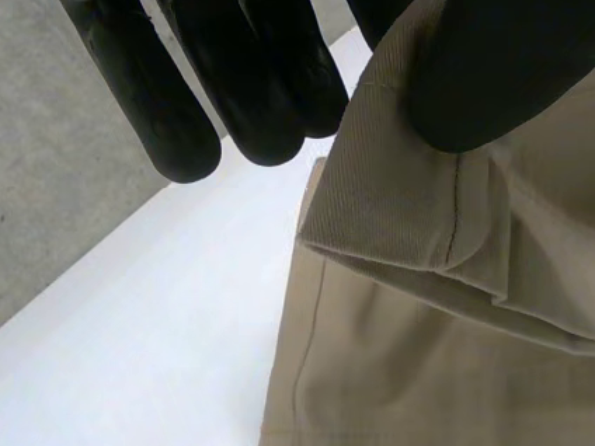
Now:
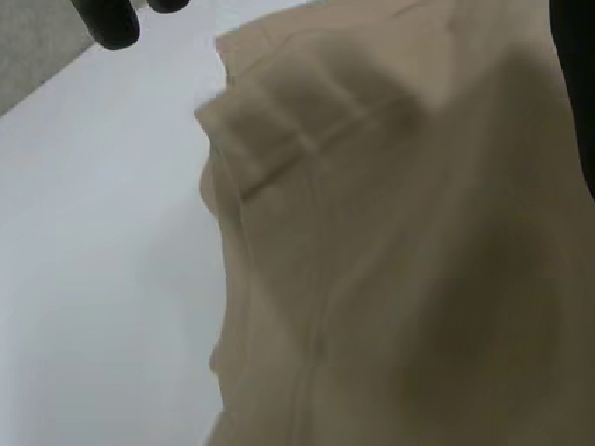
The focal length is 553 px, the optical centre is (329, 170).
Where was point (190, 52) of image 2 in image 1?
[171, 237]
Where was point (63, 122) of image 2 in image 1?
[70, 307]
